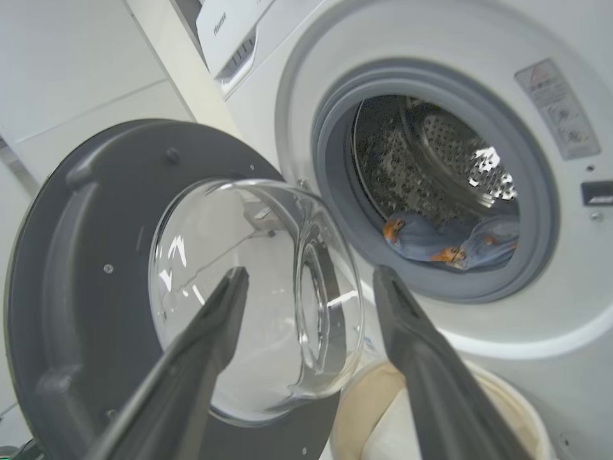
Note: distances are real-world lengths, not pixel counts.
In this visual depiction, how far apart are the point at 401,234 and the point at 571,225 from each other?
29.3 centimetres

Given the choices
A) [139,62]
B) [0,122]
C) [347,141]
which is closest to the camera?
[347,141]

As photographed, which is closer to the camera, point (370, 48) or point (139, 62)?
point (370, 48)

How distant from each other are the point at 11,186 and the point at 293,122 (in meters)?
1.799

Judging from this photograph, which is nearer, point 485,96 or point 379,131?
point 485,96

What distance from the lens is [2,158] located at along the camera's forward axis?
151.5cm

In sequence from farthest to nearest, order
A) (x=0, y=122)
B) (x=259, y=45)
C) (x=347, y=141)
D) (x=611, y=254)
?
(x=0, y=122), (x=347, y=141), (x=259, y=45), (x=611, y=254)

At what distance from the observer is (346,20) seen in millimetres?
323

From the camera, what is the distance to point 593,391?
0.332 meters

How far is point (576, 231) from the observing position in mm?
280

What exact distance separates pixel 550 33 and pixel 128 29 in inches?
87.13

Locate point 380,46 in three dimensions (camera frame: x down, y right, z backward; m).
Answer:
(-0.188, 0.076, -0.316)

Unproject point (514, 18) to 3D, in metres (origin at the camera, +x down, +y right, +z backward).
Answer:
(-0.153, 0.150, -0.218)

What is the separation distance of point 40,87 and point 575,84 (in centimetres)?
217.7

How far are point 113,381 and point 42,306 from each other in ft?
0.234

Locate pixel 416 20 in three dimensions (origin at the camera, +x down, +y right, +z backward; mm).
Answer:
(-189, 99, -277)

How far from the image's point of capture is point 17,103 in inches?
60.46

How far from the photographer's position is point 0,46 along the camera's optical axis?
146.4 centimetres

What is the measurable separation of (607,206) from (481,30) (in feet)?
0.585

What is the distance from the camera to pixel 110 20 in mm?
1712

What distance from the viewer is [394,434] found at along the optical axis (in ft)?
1.730

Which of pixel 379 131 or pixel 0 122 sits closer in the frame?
pixel 379 131

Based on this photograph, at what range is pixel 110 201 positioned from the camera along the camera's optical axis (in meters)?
0.251
